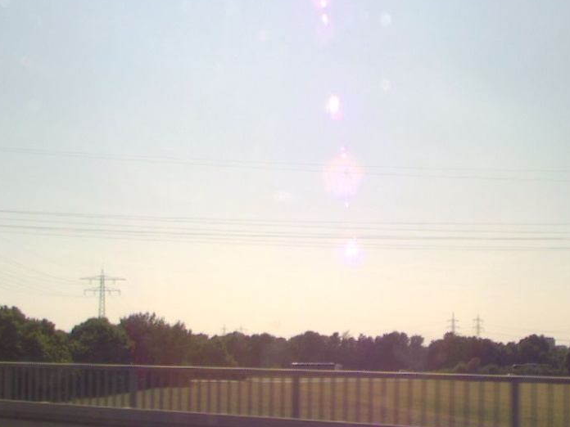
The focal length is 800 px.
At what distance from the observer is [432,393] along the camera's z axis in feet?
24.0

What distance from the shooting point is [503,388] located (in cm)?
693

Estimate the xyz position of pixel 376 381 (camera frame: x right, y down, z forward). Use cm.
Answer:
(90, 159, 770)

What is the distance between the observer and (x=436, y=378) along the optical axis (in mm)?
7277

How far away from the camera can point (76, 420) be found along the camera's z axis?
27.5 ft

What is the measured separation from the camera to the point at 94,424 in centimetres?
816

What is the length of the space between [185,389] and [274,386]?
1.38 metres

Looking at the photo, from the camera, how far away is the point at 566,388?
6577 millimetres

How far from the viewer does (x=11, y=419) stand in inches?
350

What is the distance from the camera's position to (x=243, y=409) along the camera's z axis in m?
8.61

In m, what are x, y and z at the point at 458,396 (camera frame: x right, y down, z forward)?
(1.59, 1.60, 7.11)

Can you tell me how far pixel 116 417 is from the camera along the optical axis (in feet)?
26.0

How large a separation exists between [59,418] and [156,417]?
1510 mm

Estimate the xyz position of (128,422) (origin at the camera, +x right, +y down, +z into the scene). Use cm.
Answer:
(-152, 198, 787)
